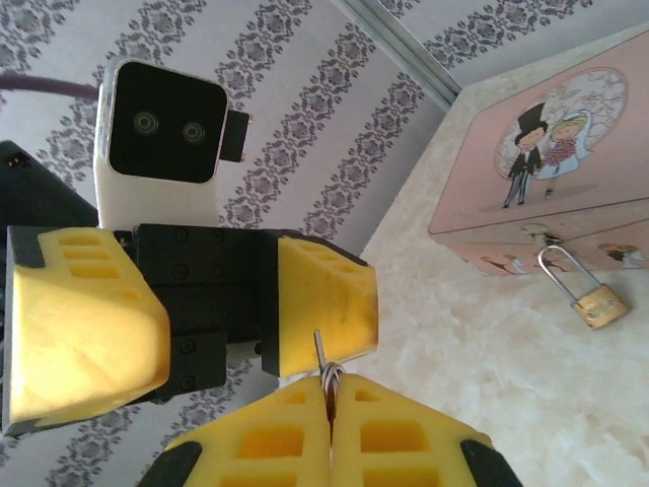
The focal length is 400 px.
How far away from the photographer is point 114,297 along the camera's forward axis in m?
0.086

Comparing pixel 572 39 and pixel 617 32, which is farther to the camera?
pixel 572 39

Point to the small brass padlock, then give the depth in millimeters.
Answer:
[594,303], 304 millimeters

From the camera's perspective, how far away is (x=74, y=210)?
0.203 metres

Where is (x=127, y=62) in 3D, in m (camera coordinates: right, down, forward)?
(-0.072, -0.068, 0.144)

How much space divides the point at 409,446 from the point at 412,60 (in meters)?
0.799

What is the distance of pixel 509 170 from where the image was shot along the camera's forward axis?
36.8cm

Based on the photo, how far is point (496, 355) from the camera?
37.5cm

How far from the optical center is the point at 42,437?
0.640 meters

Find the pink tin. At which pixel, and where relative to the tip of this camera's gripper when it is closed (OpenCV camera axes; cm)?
(527, 202), offset (16.7, -7.3, 23.4)

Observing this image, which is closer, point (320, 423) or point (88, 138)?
point (320, 423)

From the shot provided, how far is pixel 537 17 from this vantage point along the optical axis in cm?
54.6

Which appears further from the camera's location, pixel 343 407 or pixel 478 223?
pixel 478 223

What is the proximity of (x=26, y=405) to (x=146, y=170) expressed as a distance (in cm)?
10.1

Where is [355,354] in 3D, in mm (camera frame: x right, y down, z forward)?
(10, 35, 130)

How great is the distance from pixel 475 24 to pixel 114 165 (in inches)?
25.55

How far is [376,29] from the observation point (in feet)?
2.376

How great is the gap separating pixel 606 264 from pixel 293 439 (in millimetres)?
347

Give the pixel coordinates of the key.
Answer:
(321,357)

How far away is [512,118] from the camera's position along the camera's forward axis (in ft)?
1.339
